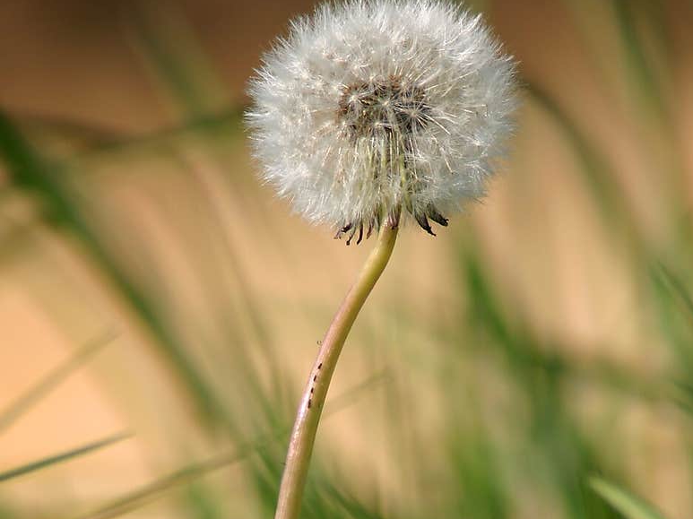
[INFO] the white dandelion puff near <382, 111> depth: 29.6 cm
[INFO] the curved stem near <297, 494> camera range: 27.1 cm
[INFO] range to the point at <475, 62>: 29.6 cm
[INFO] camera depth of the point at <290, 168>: 30.1 cm
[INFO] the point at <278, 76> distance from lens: 30.9 cm
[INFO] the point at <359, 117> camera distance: 29.6 cm
